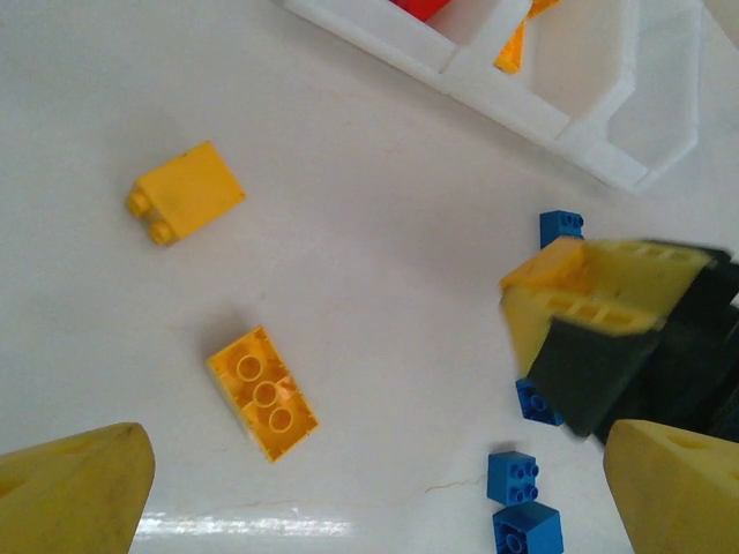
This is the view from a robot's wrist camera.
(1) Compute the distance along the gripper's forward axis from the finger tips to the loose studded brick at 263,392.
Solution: Around 11.0 centimetres forward.
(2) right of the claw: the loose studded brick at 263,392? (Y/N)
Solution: N.
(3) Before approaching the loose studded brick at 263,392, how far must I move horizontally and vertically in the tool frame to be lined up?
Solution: Go 5.5 centimetres left and 7.9 centimetres down.
